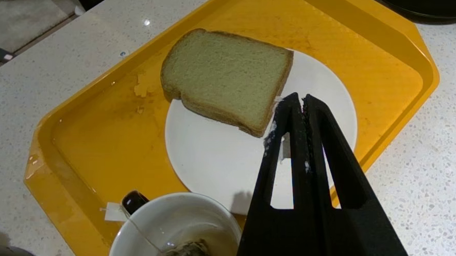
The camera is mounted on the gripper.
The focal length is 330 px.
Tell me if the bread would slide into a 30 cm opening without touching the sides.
Yes

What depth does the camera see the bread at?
37.6 cm

